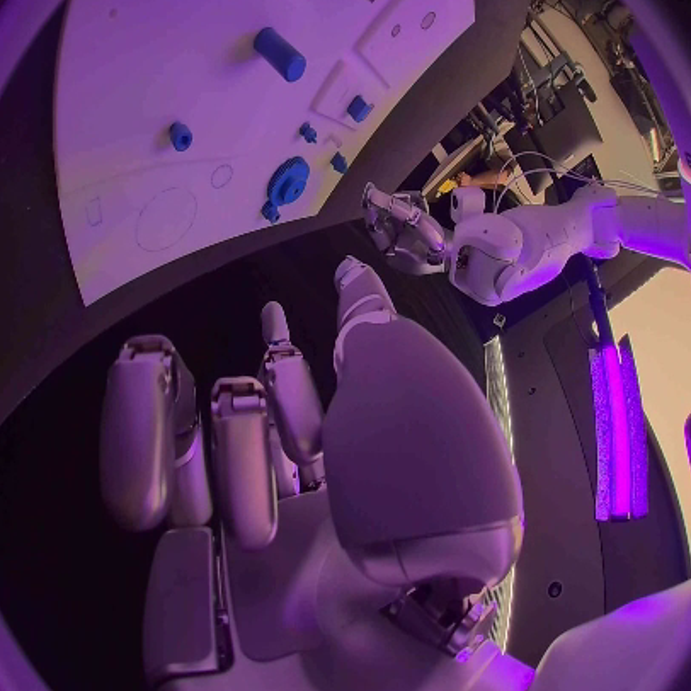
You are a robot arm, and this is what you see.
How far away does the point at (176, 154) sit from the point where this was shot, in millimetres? around 116 millimetres
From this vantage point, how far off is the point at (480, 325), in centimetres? around 232.7 centimetres
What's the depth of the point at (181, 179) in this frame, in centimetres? around 14.3 centimetres
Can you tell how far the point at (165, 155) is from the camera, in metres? around 0.109 metres
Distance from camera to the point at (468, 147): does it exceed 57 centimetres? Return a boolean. true
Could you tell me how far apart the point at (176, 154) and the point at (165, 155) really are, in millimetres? around 9 millimetres
